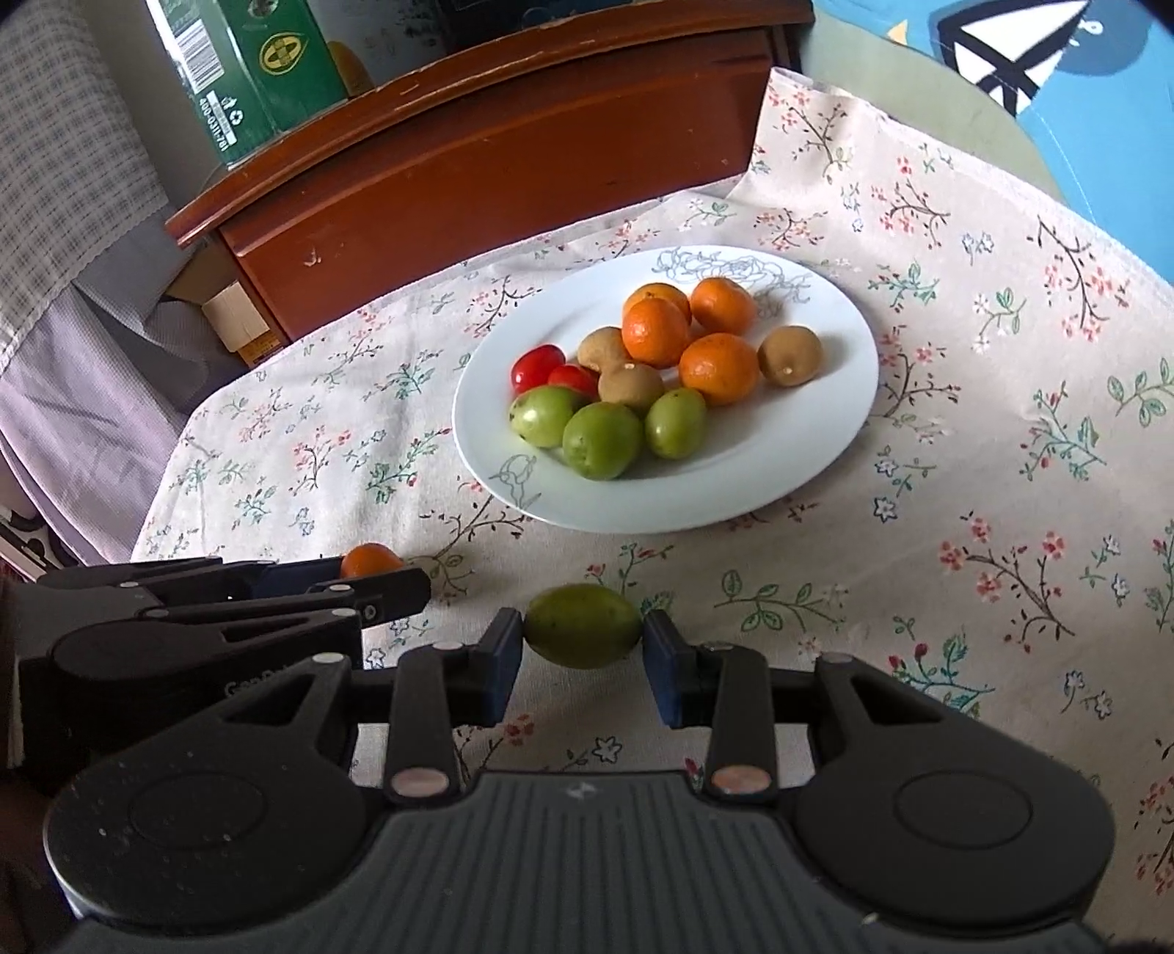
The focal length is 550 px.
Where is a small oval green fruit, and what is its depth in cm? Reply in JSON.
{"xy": [581, 624], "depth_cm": 13.8}
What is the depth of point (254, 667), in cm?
10.4
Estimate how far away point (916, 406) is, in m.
0.20
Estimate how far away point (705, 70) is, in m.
0.28
